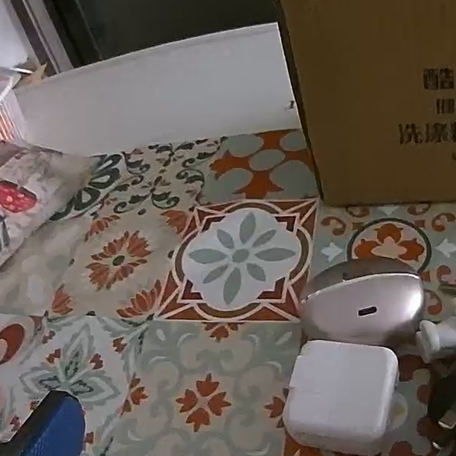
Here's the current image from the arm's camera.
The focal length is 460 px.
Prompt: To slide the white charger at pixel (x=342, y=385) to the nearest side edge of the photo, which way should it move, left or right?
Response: right

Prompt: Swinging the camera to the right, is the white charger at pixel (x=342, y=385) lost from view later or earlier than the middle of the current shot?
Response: later

